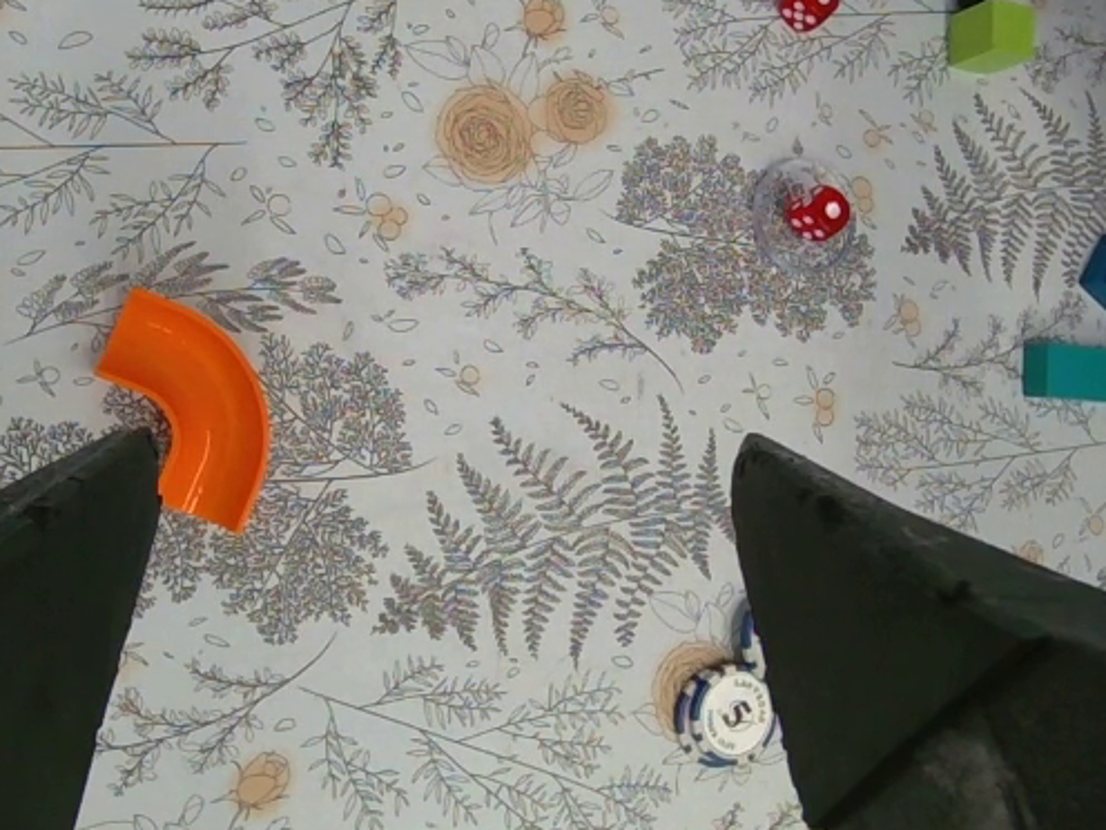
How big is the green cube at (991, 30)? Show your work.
True span: about 3.1 cm
Opposite edges: (991, 1), (991, 72)
Apparent span = 72 - 1 = 71 px
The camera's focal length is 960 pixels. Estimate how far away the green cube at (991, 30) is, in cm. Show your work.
Depth = focal length * true span / apparent span = 960 * 3.1 / 71 = 41.9 cm
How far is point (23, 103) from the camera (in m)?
0.32
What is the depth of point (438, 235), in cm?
36.4
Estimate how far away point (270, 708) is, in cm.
33.5
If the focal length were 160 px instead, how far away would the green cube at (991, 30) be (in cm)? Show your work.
Depth = focal length * true span / apparent span = 160 * 3.1 / 71 = 7.0 cm
